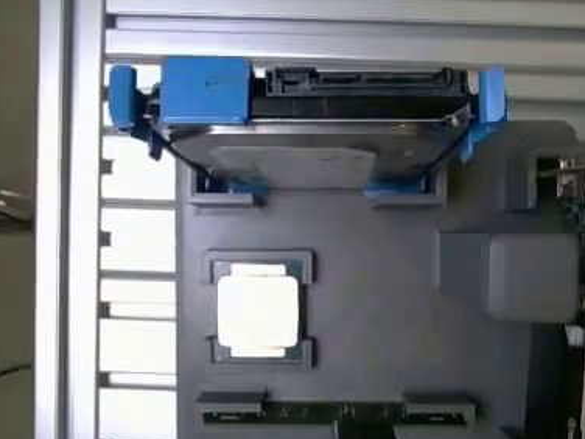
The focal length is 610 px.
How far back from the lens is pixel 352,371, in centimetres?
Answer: 32.9 centimetres
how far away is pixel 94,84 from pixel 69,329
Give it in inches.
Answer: 5.5 inches
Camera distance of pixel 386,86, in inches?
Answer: 7.3 inches
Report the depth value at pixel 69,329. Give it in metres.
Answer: 0.353 metres
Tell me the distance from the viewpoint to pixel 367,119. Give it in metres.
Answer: 0.186 metres
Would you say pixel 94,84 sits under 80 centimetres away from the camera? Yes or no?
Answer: yes
